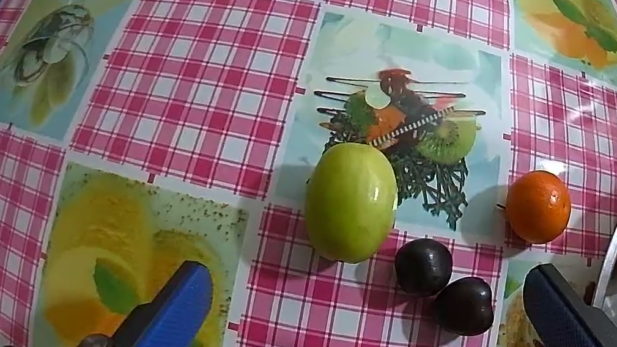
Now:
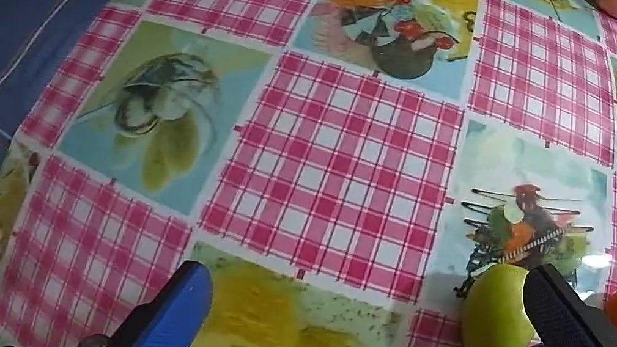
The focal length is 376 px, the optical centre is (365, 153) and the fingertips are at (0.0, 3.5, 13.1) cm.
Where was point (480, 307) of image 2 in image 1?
[316, 191]
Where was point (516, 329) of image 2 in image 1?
[353, 214]
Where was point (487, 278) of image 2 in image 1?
[327, 159]
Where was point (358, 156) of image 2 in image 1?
[207, 60]
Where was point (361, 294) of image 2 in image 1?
[207, 192]
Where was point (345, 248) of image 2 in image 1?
[192, 148]
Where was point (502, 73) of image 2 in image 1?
out of view
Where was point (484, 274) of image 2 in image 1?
[326, 156]
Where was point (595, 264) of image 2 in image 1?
[490, 151]
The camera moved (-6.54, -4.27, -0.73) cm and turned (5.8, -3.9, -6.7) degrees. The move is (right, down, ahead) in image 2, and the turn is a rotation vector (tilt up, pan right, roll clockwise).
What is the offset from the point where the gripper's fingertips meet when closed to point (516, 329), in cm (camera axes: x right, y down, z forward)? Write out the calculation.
Match in image 1: (353, 214)
Lens distortion: too large to triangulate
Estimated depth: about 14.8 cm
Right of the camera: about 6.9 cm
Down from the camera: about 8.0 cm
Offset = (right, down, depth) - fingertips = (6.9, 8.0, 14.8) - (0.0, 3.5, 13.1) = (6.9, 4.5, 1.7) cm
Between the fingers? no
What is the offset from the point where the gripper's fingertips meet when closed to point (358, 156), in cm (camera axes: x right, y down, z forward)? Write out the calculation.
Match in image 1: (207, 60)
Lens distortion: too large to triangulate
Estimated depth: about 21.0 cm
Right of the camera = (x - centre x) * depth / focal length = (358 - 365) * 21.0 / 376 = -0.4 cm
Down from the camera = (y - centre y) * depth / focal length = (156 - 153) * 21.0 / 376 = 0.2 cm
Offset = (right, down, depth) - fingertips = (-0.4, 0.2, 21.0) - (0.0, 3.5, 13.1) = (-0.4, -3.3, 7.9) cm
Between the fingers? no
